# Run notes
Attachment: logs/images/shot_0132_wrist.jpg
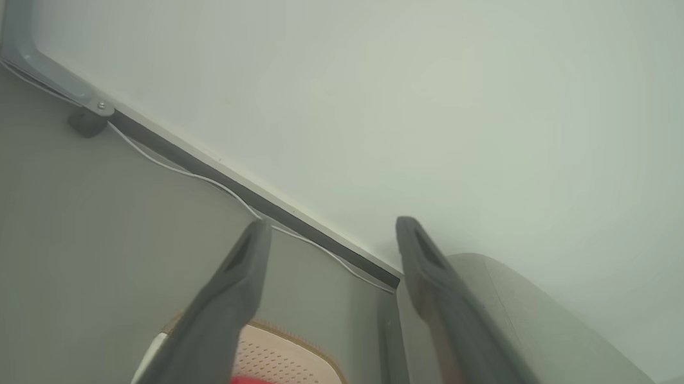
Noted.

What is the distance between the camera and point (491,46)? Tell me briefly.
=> The scene depth at point (491,46) is 56.6 centimetres.
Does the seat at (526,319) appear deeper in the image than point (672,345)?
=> No
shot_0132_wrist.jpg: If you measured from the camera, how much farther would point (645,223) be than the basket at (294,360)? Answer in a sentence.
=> The extra depth of point (645,223) over the basket at (294,360) is 31.5 centimetres.
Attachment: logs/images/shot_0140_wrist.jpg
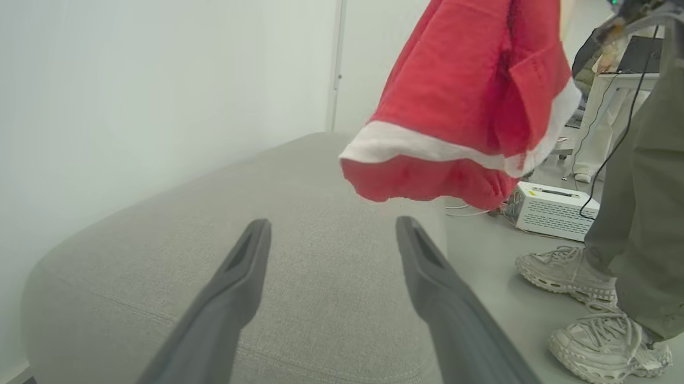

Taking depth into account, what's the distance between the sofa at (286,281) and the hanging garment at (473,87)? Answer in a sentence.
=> The direct distance between the sofa at (286,281) and the hanging garment at (473,87) works out to 27.5 centimetres.
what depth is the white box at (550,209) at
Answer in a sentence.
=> The white box at (550,209) is at a depth of 119.2 centimetres.
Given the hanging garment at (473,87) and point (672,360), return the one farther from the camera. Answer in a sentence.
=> In this photo, of the hanging garment at (473,87) and point (672,360), the more distant one is point (672,360).
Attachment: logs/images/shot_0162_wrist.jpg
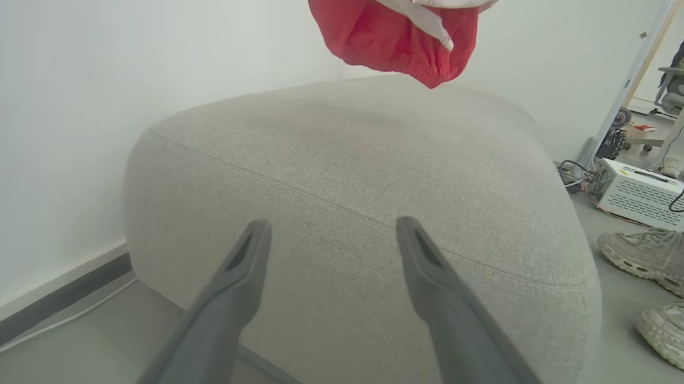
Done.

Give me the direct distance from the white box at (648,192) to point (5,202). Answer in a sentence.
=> A straight line from the white box at (648,192) to point (5,202) would be 164.0 centimetres long.
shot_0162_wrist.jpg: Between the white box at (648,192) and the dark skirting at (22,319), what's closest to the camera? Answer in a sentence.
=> From the camera's viewpoint, the closer of the white box at (648,192) and the dark skirting at (22,319) is the dark skirting.
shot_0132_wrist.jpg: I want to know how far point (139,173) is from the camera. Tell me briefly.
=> Measured from the camera, point (139,173) is 65.4 centimetres away.
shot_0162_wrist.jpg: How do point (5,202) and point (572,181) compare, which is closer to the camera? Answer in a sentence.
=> Between point (5,202) and point (572,181), the one that comes first in depth is point (5,202).
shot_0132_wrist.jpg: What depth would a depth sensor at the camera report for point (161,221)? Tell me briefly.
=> The camera is separated from point (161,221) by 61.5 centimetres.
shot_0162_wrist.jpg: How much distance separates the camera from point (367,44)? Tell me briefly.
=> In camera coordinates, point (367,44) has a depth of 38.4 centimetres.
